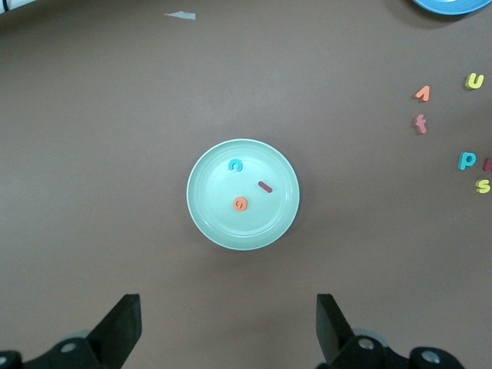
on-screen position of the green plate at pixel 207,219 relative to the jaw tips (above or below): above
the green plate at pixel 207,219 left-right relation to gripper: left
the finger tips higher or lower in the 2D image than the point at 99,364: higher
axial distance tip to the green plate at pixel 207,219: 0.373 metres
